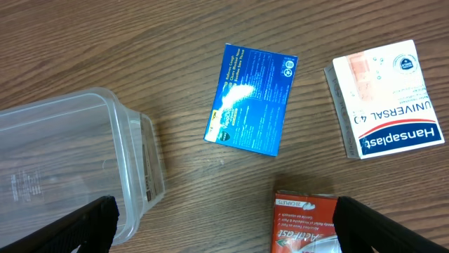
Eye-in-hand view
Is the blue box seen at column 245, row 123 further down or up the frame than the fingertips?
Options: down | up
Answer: up
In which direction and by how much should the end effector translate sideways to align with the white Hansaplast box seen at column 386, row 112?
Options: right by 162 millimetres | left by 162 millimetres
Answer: right by 162 millimetres
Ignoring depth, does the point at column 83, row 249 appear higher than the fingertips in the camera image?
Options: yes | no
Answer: no
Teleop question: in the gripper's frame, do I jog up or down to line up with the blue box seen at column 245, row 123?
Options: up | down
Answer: down
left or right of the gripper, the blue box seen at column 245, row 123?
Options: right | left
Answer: right
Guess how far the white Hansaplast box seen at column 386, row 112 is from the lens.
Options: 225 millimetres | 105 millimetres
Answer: 225 millimetres
